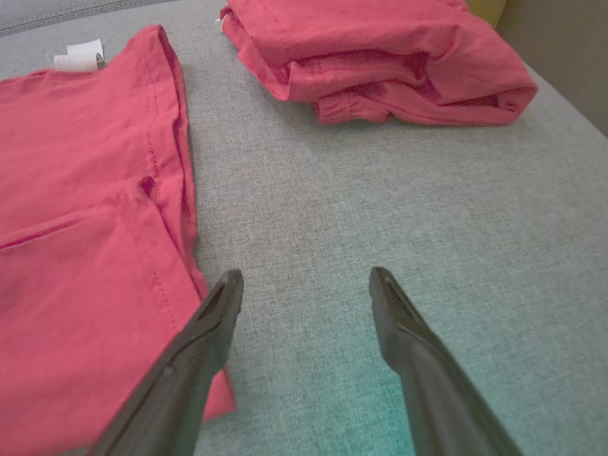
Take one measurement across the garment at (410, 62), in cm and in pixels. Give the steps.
Physical size ~ 15.3 cm
Edges: (242, 62), (522, 62)
Size in the image = 522 - 242 = 280 px
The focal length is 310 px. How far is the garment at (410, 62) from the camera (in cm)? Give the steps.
Depth = focal length * physical size / size in the image = 310 * 15.3 / 280 = 16.9 cm
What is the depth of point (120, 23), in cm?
25.5
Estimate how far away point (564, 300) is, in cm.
13.0
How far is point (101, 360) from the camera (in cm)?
11.1
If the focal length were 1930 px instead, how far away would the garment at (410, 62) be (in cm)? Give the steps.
Depth = focal length * physical size / size in the image = 1930 * 15.3 / 280 = 105.5 cm
